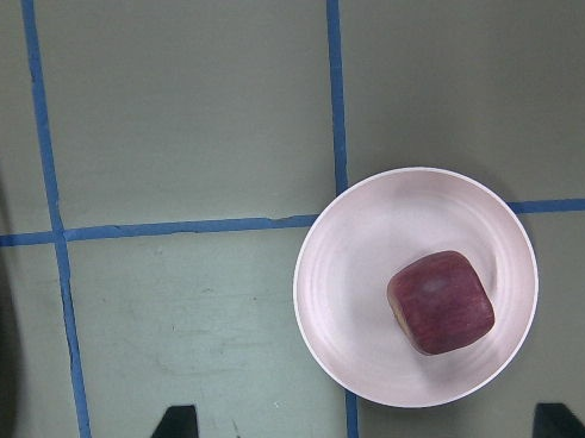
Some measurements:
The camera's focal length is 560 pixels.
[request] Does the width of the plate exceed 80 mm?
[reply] Yep
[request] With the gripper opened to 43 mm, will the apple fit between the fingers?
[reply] Nope
